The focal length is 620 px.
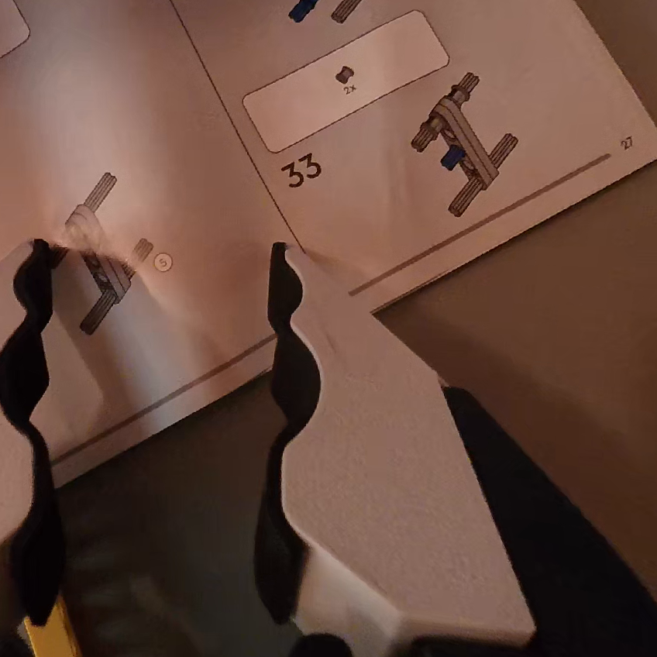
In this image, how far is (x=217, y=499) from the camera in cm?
14.7

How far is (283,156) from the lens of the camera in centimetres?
15.9

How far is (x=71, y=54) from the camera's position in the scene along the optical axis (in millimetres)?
146

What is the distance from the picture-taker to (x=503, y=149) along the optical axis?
6.91 inches

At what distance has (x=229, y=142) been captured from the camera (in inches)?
6.10

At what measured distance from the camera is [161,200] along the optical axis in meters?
0.148

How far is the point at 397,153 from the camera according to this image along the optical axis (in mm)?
167

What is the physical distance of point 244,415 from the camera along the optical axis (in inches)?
5.95

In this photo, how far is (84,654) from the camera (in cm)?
13.4
